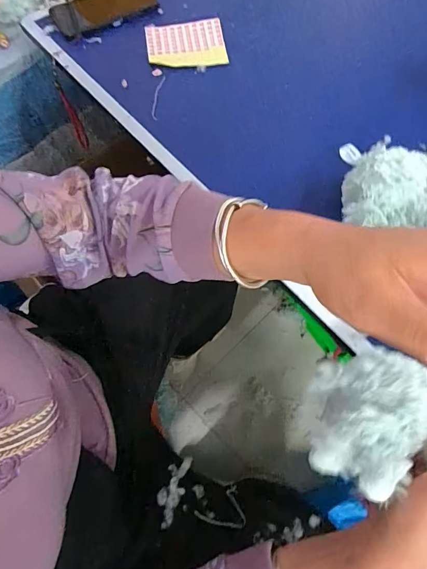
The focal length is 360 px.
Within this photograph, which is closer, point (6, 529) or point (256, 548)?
point (6, 529)

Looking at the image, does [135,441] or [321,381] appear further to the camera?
[135,441]

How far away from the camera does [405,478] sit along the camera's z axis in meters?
0.248

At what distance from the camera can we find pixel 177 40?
584 millimetres

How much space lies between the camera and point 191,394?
2.909 ft

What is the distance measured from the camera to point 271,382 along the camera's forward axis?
2.892 feet

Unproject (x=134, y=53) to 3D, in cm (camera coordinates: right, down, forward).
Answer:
(-11.9, -35.6, 57.9)

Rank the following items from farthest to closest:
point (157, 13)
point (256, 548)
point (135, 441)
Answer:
1. point (157, 13)
2. point (135, 441)
3. point (256, 548)

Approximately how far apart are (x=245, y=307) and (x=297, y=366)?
8.09 inches

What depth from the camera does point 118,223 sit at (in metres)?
0.315

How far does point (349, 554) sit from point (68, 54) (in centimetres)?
70.7

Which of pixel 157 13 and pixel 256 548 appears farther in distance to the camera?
pixel 157 13

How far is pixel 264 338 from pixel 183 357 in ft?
0.774

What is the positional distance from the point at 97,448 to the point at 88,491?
2.88 inches

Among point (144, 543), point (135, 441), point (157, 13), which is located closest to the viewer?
point (144, 543)

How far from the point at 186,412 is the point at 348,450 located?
0.653m

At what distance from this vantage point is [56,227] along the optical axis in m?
0.281

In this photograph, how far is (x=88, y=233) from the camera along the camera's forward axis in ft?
1.020

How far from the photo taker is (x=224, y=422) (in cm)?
85.9

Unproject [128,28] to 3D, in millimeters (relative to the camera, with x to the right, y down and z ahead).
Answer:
(-131, -401, 590)

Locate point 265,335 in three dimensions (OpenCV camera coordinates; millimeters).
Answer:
(142, 137, 928)

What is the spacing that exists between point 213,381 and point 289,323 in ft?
0.811

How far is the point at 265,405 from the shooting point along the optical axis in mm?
864
